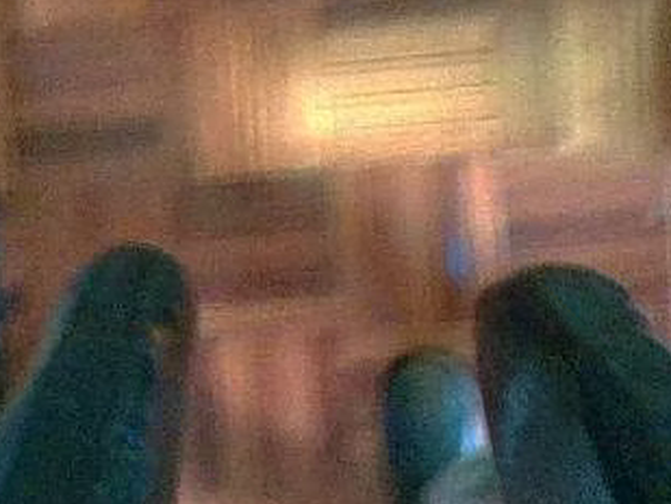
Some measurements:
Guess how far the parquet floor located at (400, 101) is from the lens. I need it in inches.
25.9 in.

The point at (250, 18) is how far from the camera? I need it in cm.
65.6 cm.

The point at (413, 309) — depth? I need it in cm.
66.8 cm.

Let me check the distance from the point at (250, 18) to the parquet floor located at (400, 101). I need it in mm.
127 mm.

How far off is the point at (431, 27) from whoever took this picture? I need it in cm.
65.1 cm.

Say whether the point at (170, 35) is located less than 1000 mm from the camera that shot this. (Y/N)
Y.

